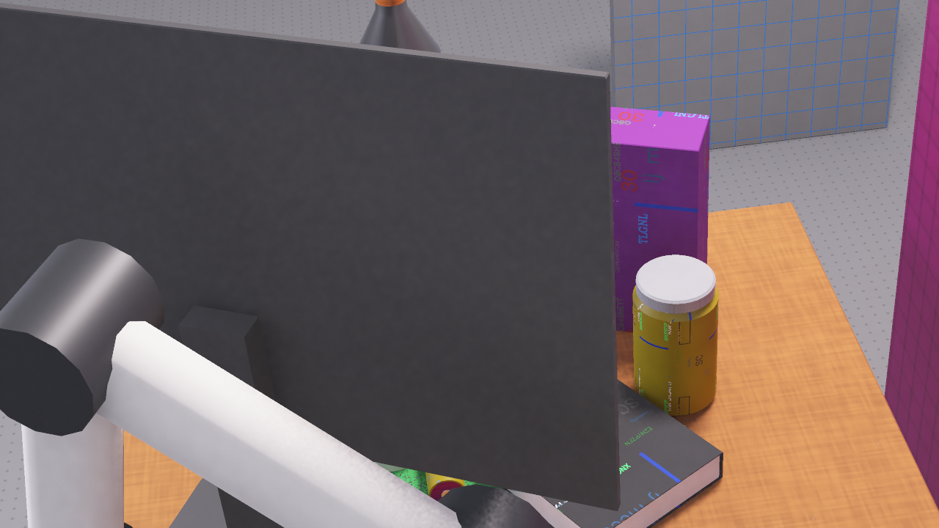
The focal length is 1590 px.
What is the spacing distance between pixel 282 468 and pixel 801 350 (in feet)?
2.36

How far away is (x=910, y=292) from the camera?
179.6 centimetres

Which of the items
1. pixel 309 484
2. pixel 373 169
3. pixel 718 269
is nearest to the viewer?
pixel 309 484

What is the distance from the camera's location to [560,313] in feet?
3.57

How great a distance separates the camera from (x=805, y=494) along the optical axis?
1.39 meters

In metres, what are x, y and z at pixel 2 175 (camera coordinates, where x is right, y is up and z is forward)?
(-0.352, 0.067, 1.199)

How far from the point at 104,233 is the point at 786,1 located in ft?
6.14

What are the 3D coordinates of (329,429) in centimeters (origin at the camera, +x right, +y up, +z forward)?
(-10.9, -13.0, 124.4)

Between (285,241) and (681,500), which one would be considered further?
(681,500)

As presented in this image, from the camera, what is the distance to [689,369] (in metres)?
1.44

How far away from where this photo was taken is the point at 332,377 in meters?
1.21

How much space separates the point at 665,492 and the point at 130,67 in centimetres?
58.5

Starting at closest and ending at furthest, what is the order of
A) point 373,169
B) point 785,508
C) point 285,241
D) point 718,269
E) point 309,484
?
point 309,484
point 373,169
point 285,241
point 785,508
point 718,269

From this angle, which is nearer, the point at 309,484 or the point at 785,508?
the point at 309,484

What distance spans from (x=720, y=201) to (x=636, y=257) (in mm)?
1370

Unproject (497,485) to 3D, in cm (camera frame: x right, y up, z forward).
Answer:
(2.2, -17.0, 121.7)

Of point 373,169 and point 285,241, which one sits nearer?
point 373,169

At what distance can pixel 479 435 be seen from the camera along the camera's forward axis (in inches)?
46.84

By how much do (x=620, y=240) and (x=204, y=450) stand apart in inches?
25.17

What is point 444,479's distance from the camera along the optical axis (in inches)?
54.70

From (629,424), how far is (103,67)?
0.59 m

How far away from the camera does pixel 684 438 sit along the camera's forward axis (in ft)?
4.63

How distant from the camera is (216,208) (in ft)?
3.75
